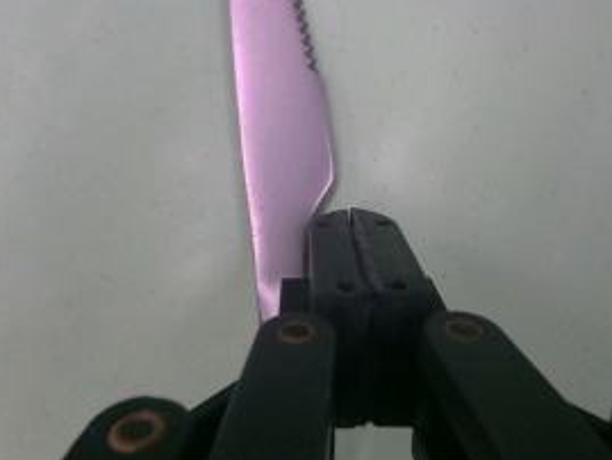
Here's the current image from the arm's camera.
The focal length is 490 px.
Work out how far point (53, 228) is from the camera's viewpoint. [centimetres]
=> 11.9 centimetres
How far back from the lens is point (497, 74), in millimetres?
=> 118 millimetres
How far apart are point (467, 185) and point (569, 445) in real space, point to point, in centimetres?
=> 7.5 centimetres
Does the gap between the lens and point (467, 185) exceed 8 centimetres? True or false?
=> true
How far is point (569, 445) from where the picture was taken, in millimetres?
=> 50 millimetres
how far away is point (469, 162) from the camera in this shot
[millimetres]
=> 117 millimetres
